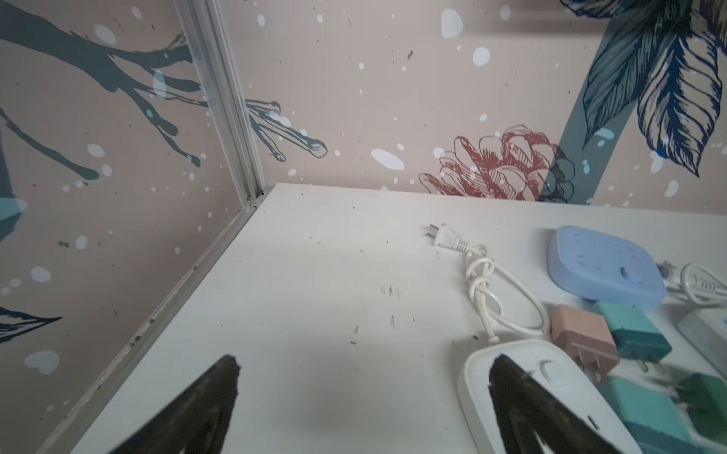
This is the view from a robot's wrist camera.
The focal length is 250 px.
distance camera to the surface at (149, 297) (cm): 33.4
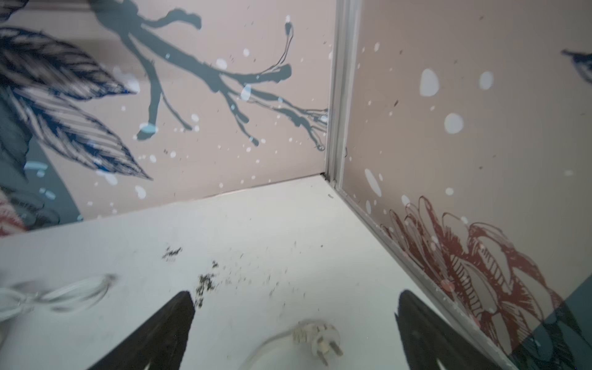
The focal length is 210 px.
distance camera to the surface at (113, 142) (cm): 39.8
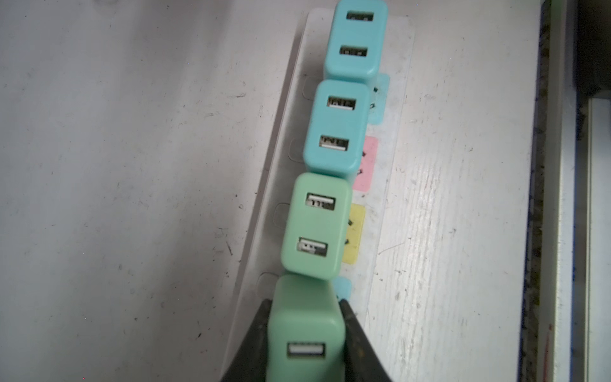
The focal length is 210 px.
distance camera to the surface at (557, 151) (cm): 15.5
